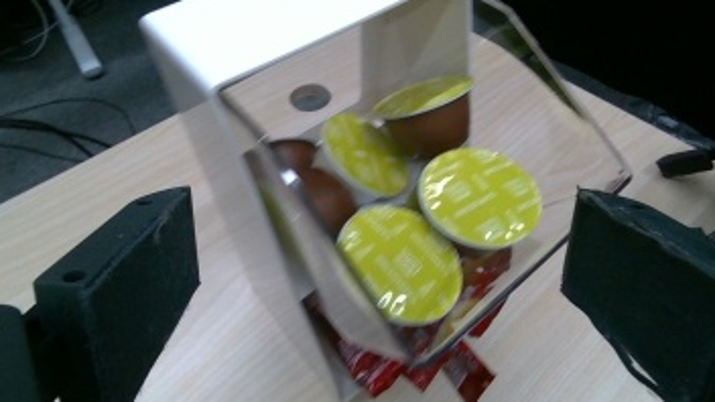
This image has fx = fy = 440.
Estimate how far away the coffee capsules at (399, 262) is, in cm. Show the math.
Actual size ≈ 5.5 cm
Edge pixels: (353, 216), (448, 311)
Apparent size = √((448 - 353)² + (311 - 216)²) = 134 px
Distance = focal length · actual size / apparent size = 440 · 5.5 / 134 = 18.1 cm
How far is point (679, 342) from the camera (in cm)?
6.9
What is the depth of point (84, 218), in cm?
43.3
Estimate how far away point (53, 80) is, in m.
1.630
